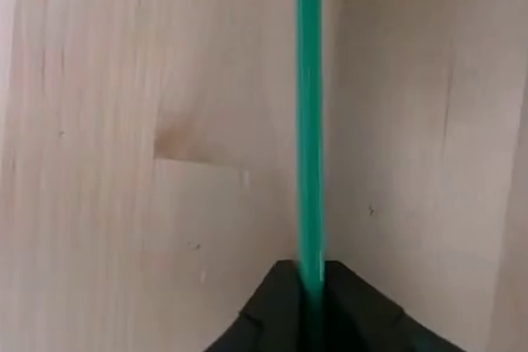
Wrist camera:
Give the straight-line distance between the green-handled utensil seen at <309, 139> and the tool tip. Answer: ~0.039 m
